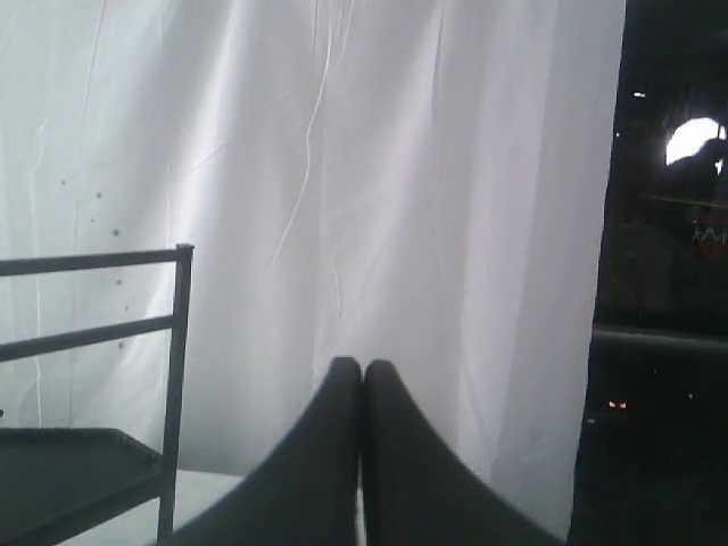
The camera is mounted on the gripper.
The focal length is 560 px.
Q1. Find the rack. Give the pixel, then the depth in cm. Answer "unknown" if you can't see it.
A1. (101, 455), 60.8 cm

Q2. What distance separates the point at (346, 490) from the camera? Answer in cm. Number only.
A2. 6.8

Q3. I'd like the distance from the camera to the white curtain @ (397, 172). Answer in cm. Number only. Answer "unknown" if you can't see it.
A3. 86.7

Q4. how far the point at (415, 64) from the point at (572, 248)
Answer in cm. Number only.
A4. 37.1

